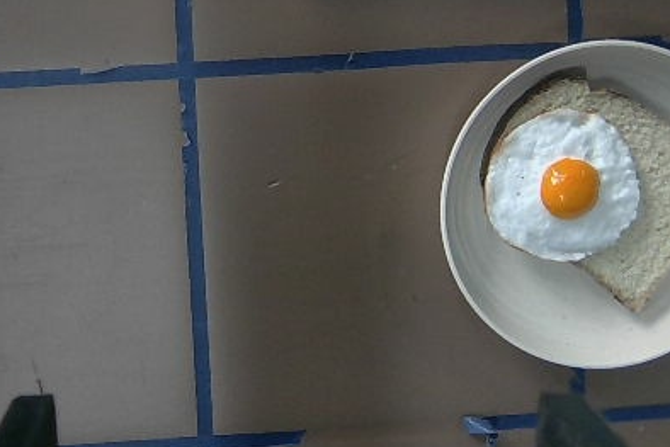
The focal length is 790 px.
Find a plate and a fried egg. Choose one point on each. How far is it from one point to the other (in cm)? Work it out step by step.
Plate: at (543, 306), depth ≈ 49.4 cm
Fried egg: at (562, 187), depth ≈ 45.7 cm
Difference across the image ≈ 7.7 cm
Depth difference = 49.4 − 45.7 = 3.7 cm
Straight-line distance = √(difference across the image² + depth difference²) = √(7.7² + 3.7²) = 8.5 cm
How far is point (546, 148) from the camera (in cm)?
46.5
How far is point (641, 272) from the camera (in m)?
0.48
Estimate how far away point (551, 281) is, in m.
0.50
